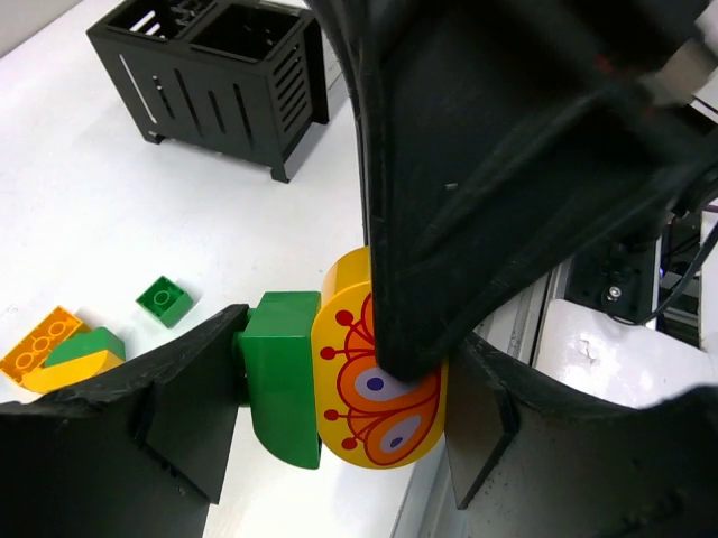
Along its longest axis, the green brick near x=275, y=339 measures 5cm.
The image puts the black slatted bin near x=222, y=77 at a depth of 38cm.
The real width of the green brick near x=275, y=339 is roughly 2cm.
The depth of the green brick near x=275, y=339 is 12cm.
